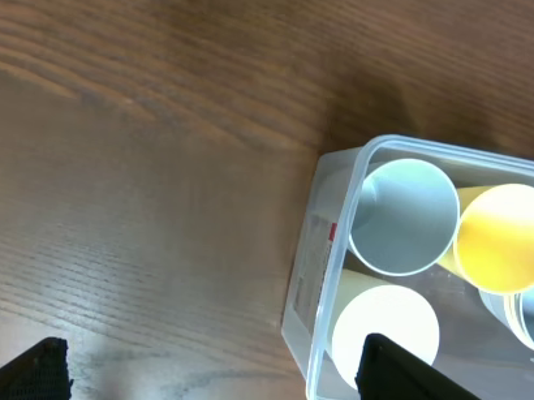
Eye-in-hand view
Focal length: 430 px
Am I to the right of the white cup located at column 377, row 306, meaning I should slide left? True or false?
False
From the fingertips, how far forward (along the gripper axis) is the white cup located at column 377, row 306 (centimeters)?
Roughly 14.9 centimeters.
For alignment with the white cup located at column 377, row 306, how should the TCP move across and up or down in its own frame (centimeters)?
11.3 centimeters to the right; 10.8 centimeters down.
